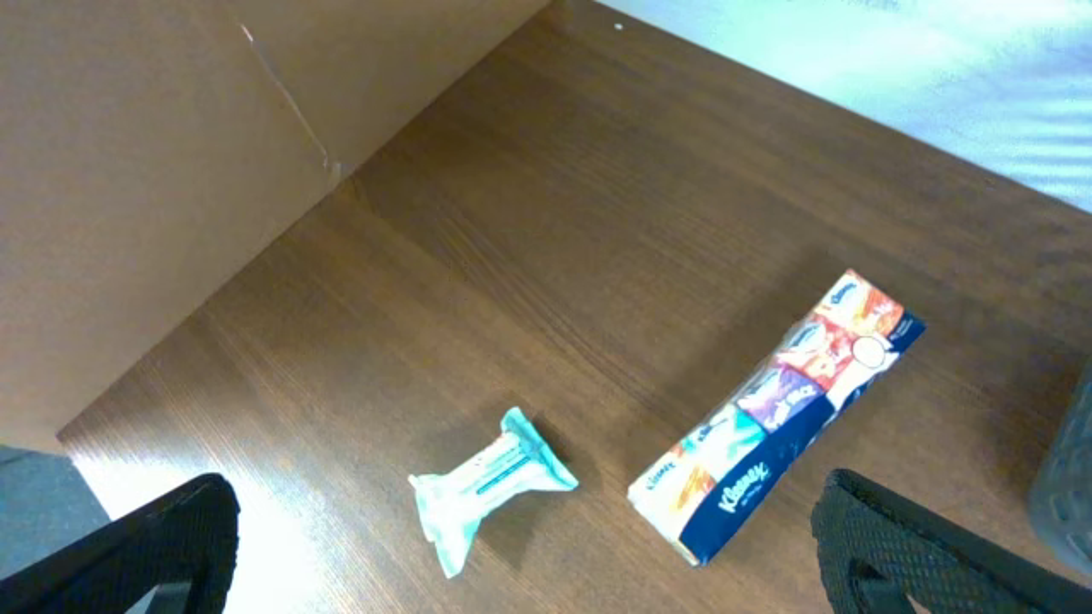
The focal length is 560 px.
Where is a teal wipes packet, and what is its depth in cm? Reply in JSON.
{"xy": [514, 468], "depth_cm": 43.7}
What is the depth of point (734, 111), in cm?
63.3
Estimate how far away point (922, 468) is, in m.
0.444
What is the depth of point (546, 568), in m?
0.444
